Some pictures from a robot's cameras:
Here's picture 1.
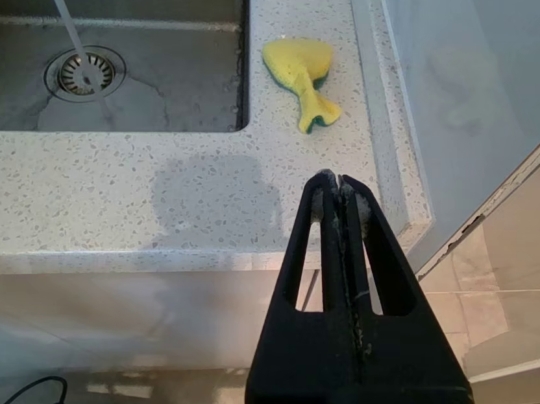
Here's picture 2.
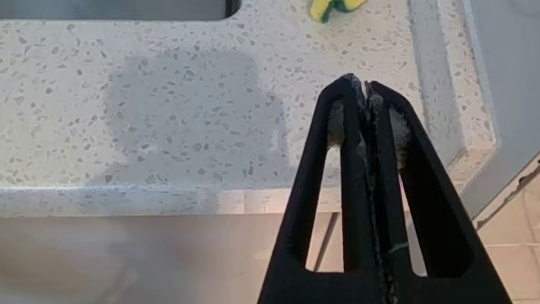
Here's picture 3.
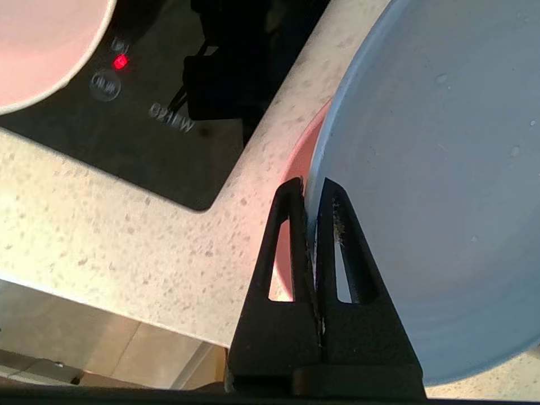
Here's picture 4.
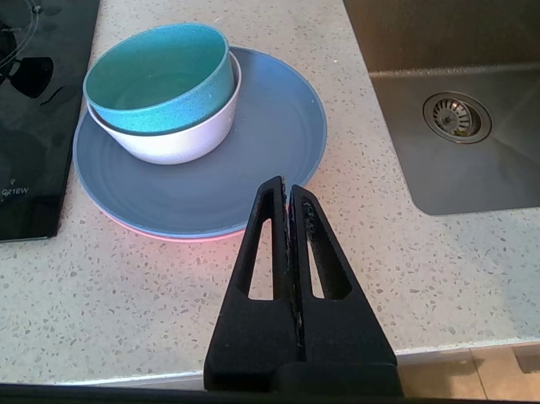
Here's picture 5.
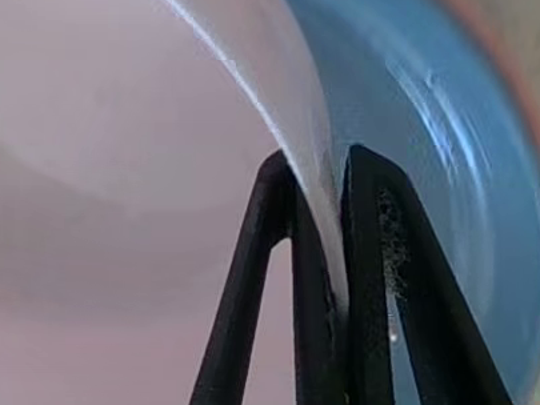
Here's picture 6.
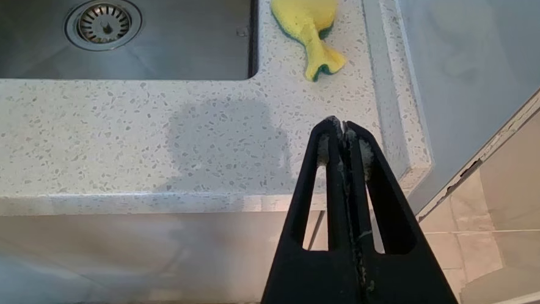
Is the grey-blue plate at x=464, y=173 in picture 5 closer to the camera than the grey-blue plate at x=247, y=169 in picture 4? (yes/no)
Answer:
Yes.
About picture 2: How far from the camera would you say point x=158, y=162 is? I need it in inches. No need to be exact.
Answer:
12
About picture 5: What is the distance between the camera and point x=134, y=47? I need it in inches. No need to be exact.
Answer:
7
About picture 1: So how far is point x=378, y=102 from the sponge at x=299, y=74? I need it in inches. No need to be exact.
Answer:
3
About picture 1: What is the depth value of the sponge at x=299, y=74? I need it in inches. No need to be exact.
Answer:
13
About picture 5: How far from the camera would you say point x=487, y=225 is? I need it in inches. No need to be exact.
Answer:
8
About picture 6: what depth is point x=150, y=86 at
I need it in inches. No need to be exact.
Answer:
13
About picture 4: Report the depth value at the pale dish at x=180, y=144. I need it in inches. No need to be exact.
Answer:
11
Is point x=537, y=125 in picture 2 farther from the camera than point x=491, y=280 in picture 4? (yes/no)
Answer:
No.
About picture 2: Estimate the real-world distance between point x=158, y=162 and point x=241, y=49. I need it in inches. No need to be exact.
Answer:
3
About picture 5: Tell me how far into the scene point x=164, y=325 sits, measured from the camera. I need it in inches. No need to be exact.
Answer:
8
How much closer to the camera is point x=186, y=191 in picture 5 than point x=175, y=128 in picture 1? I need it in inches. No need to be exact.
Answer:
16
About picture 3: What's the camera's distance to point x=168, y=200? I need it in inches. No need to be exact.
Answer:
8
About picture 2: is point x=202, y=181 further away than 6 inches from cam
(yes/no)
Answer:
Yes.
